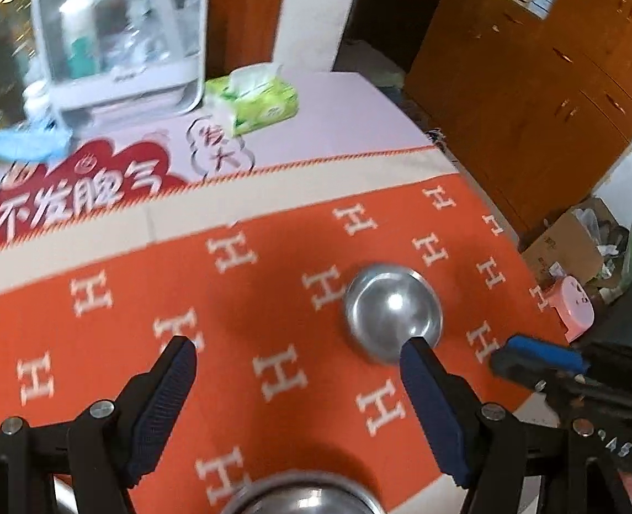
- the spot at x=40, y=372 further from lens than the spot at x=195, y=201
A. No B. Yes
- A.
- What is the depth value of the spot at x=489, y=46?
A. 73 centimeters B. 145 centimeters
- B.
- quick q: the spot at x=216, y=358 farther from cam than the spot at x=561, y=346?
A. Yes B. No
- A.
- Give me the depth of the spot at x=439, y=170.
A. 58 centimeters B. 95 centimeters
- A.
- Give me the range from the camera to the spot at x=208, y=210.
A. 6 centimeters B. 12 centimeters C. 22 centimeters D. 42 centimeters
- D.
- Estimate the distance that separates the spot at x=195, y=201 and the spot at x=40, y=372.
A. 18 centimeters B. 7 centimeters C. 29 centimeters D. 11 centimeters
- C.
- Measure how far the spot at x=439, y=170 and the spot at x=208, y=210 are from each other.
A. 41 centimeters B. 21 centimeters
- A.
